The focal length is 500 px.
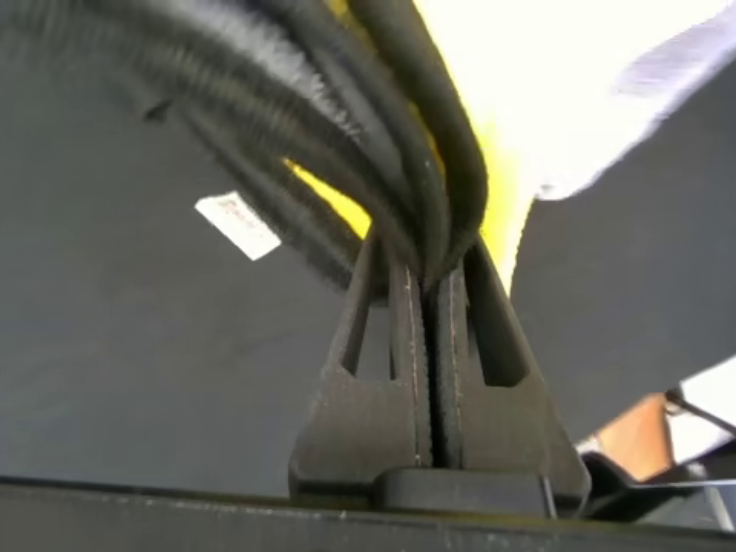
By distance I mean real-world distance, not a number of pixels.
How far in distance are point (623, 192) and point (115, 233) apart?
284mm

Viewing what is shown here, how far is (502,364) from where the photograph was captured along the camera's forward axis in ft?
0.323

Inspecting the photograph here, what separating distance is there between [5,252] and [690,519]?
1.497ft

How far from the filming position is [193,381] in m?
0.250

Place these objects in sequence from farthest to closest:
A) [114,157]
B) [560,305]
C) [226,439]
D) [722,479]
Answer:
[722,479]
[560,305]
[226,439]
[114,157]

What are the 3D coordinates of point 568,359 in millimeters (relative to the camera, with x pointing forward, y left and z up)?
(309, -125, -52)

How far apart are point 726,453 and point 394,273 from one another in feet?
1.296

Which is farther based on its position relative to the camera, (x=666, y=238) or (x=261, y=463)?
(x=666, y=238)

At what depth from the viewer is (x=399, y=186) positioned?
0.112 m

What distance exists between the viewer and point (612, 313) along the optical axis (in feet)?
1.028

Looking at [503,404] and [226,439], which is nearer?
[503,404]

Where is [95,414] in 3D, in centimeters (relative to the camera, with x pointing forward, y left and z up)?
(24.0, 13.3, -6.8)

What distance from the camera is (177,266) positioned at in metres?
0.239

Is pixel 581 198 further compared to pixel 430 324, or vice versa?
pixel 581 198

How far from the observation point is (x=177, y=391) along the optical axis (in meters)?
0.249

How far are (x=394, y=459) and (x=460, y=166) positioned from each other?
2.54 inches

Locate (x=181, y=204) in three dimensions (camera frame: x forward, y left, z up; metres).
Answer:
(0.235, 0.089, 0.034)

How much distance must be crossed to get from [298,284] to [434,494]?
7.46 inches

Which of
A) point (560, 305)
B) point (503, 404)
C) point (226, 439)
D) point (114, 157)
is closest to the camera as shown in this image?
point (503, 404)

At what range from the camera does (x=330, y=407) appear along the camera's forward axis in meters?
0.089

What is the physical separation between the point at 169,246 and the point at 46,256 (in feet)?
0.175

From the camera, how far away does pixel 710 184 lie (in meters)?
0.319

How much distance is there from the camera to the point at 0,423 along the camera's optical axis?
0.229m
